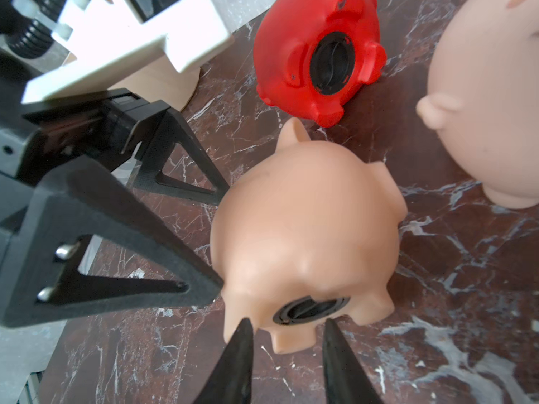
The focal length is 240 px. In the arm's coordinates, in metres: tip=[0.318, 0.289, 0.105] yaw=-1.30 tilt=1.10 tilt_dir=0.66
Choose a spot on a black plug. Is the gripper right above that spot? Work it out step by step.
Black plug: at (312, 307)
Where the gripper would land: (371, 332)
Error right in the image: about -0.006 m
Error up in the image: about 0.009 m
Image right, in the arm's axes = (cos(yaw), sin(yaw)) = (cos(-1.30), sin(-1.30)) = (0.267, -0.964)
Image up, in the arm's axes = (-sin(yaw), cos(yaw)) = (0.964, 0.267)
Move = error right * image right + error up * image up = -0.006 * (0.267, -0.964) + 0.009 * (0.964, 0.267) = (0.007, 0.008) m
Target = tip + move = (0.318, 0.289) + (0.007, 0.008) = (0.325, 0.297) m
Length of the move = sqrt(0.007^2 + 0.008^2) = 0.011 m
Lined up (within 0.02 m)? 0.011 < 0.02, so yes
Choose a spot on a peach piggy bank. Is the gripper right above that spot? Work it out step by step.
Peach piggy bank: at (306, 216)
Where the gripper would land: (371, 332)
Error right in the image: about 0.010 m, ignoring height (the point only appears left of the landing spot because of the viewpoint)
Error up in the image: about 0.043 m
Image right, in the arm's axes = (cos(yaw), sin(yaw)) = (cos(-1.30), sin(-1.30)) = (0.267, -0.964)
Image up, in the arm's axes = (-sin(yaw), cos(yaw)) = (0.964, 0.267)
Move = error right * image right + error up * image up = 0.010 * (0.267, -0.964) + 0.043 * (0.964, 0.267) = (0.044, 0.002) m
Target = tip + move = (0.318, 0.289) + (0.044, 0.002) = (0.362, 0.291) m
Length of the move = sqrt(0.044^2 + 0.002^2) = 0.044 m
Lined up (within 0.02 m)? 0.044 >= 0.02, so no
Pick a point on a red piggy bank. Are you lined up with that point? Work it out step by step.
Red piggy bank: at (321, 48)
Where the gripper would land: (371, 332)
Error right in the image: about 0.017 m, ignoring height (the point only appears left of the landing spot because of the viewpoint)
Error up in the image: about 0.180 m
Image right, in the arm's axes = (cos(yaw), sin(yaw)) = (cos(-1.30), sin(-1.30)) = (0.267, -0.964)
Image up, in the arm's axes = (-sin(yaw), cos(yaw)) = (0.964, 0.267)
Move = error right * image right + error up * image up = 0.017 * (0.267, -0.964) + 0.180 * (0.964, 0.267) = (0.178, 0.032) m
Target = tip + move = (0.318, 0.289) + (0.178, 0.032) = (0.496, 0.321) m
Length of the move = sqrt(0.178^2 + 0.032^2) = 0.181 m
Lined up (within 0.02 m)? 0.181 >= 0.02, so no
